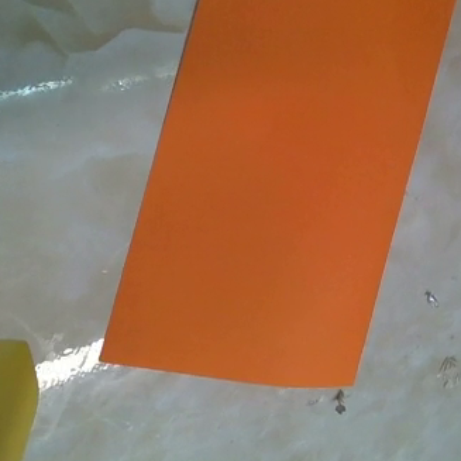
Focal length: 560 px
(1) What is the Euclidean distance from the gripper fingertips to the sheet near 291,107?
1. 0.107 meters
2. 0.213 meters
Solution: 1
